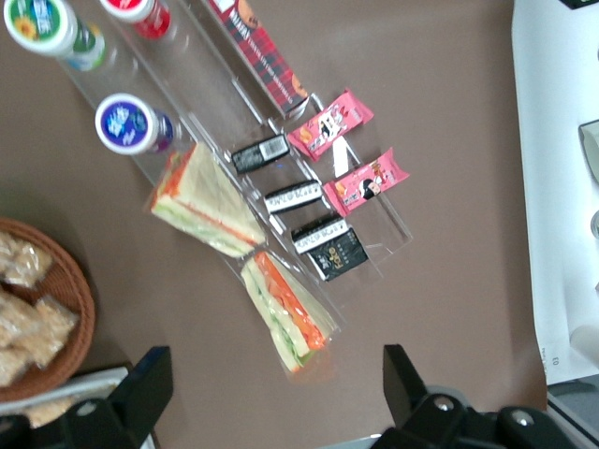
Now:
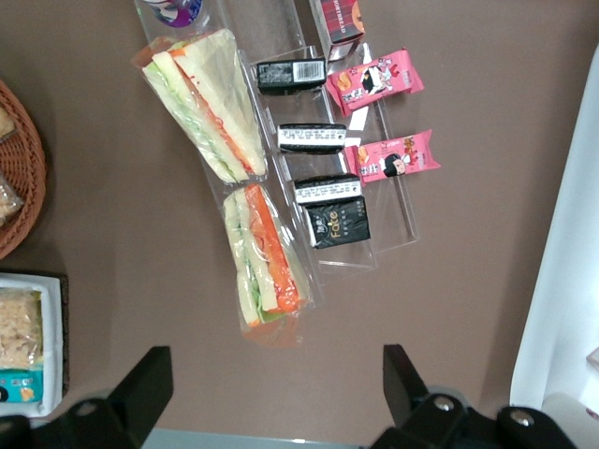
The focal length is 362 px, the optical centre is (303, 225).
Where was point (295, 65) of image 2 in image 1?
[261, 146]
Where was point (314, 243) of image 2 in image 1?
[324, 277]
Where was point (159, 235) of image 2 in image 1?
[194, 305]
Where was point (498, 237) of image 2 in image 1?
[481, 212]
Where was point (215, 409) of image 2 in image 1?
[288, 432]
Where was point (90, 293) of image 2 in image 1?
hidden
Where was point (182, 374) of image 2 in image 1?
[250, 413]
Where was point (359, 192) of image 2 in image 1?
[346, 228]
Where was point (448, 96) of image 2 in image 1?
[398, 110]
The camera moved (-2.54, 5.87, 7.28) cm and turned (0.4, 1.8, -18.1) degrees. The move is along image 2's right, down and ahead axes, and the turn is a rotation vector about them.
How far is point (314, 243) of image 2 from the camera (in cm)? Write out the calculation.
Match in image 1: (324, 277)
Lens distortion: small
With the camera's turn undone = (324, 277) rotated by (-0.4, -1.8, 18.1) degrees = (295, 282)
Parallax in y = 282 − 243 = 39 px
Pixels from centre = 282 − 225 = 57 px
Depth = (focal length × move down − pixels from centre × move ahead) / parallax = (362 × 5.87 − 57 × 7.28) / 39 = (2124.94 − 414.96) / 39 = 1709.98 / 39 = 43.8 cm
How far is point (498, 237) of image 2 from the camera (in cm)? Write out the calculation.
Match in image 1: (481, 212)
Lens distortion: small
With the camera's turn undone = (481, 212) rotated by (-0.4, -1.8, 18.1) degrees = (462, 268)
Parallax in x = 462 − 498 = -36 px
Pixels from centre = 462 − 303 = 159 px
Depth = (focal length × move right − pixels from centre × move ahead) / parallax = (362 × (-2.54) − 159 × 7.28) / (-36) = (-919.48 − 1157.52) / (-36) = -2077 / (-36) = 57.7 cm
